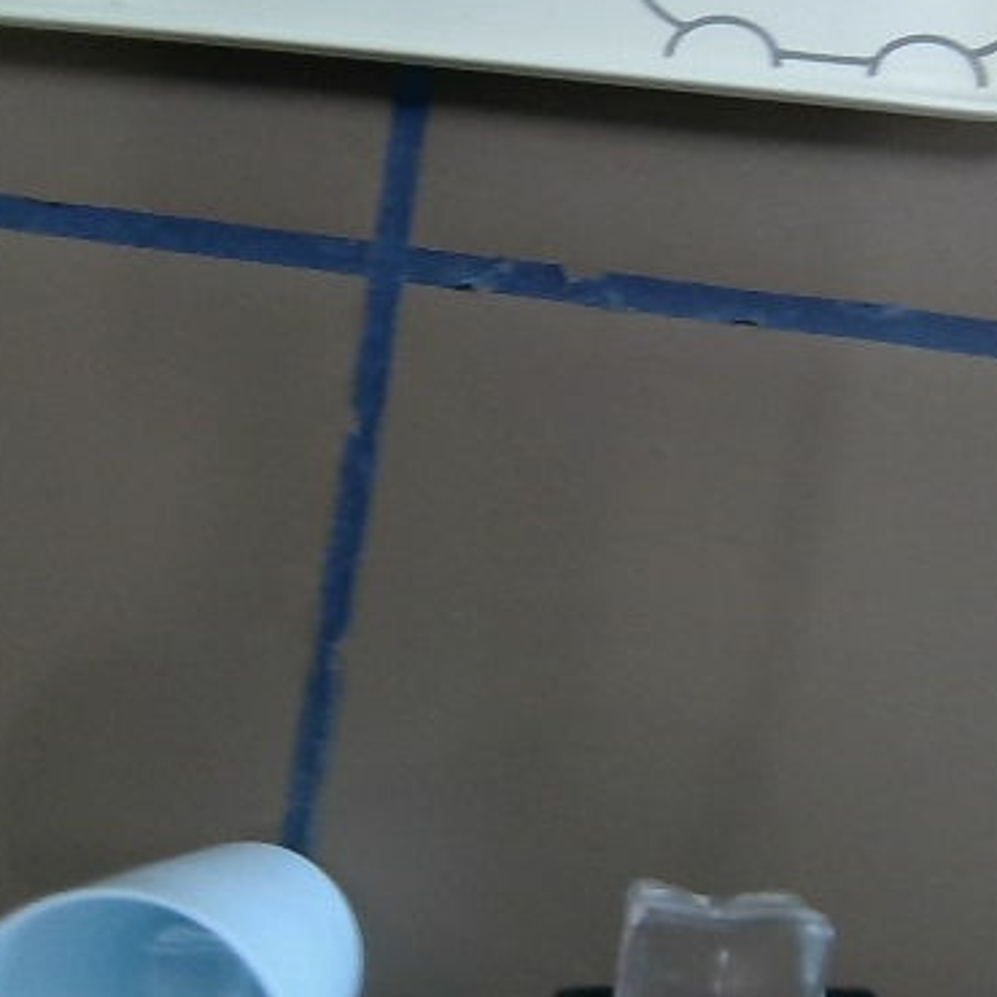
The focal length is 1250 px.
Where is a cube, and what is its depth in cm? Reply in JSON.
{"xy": [731, 966], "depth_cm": 15.3}
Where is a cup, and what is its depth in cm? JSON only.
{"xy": [146, 966], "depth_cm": 30.3}
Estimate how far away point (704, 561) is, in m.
0.324
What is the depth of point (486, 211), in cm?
33.8
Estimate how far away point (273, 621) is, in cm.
32.9
